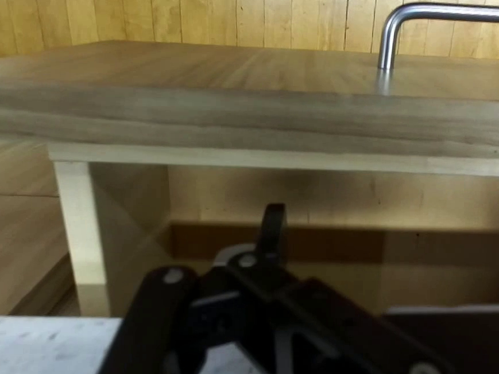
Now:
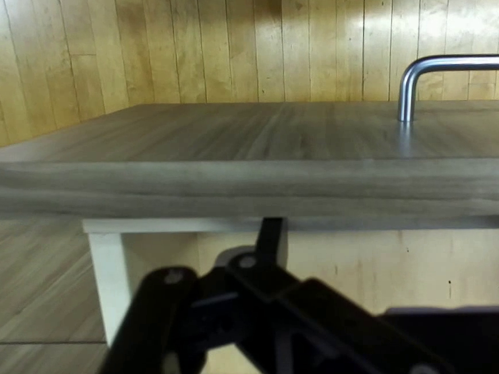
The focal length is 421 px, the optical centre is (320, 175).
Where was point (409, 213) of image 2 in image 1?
moved
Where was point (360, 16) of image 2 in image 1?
out of view
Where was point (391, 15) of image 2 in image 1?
out of view
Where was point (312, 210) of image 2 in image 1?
moved
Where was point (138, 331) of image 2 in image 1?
on the gripper
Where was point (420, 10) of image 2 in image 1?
out of view
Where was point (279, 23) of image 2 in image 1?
out of view
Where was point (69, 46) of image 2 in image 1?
out of view
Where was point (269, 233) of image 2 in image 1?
on the gripper
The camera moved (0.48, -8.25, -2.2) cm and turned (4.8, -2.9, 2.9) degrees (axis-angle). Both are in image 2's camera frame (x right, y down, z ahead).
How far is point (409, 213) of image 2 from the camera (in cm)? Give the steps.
Same point in image 1: it moved, so can't triangulate
Depth by eye ≈ 14.0 cm
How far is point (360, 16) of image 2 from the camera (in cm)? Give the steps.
Same point in image 1: out of view, so can't triangulate
Depth by eye ≈ 88.7 cm
